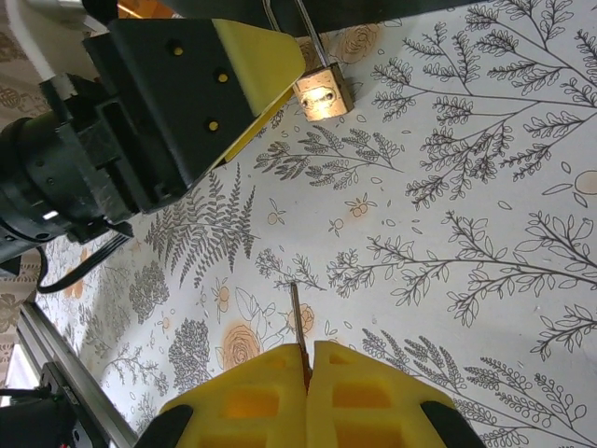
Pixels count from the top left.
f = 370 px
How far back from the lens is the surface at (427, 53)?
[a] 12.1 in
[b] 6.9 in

b

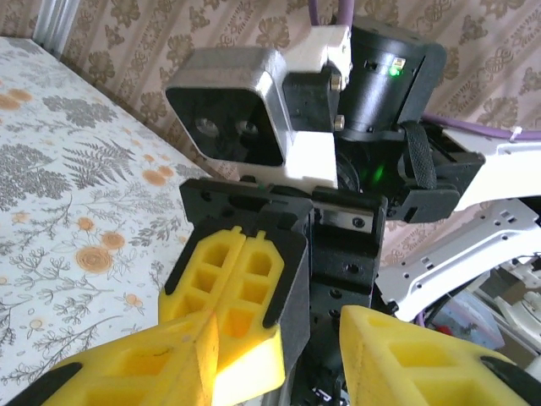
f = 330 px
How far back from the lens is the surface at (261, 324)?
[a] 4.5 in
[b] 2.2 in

a

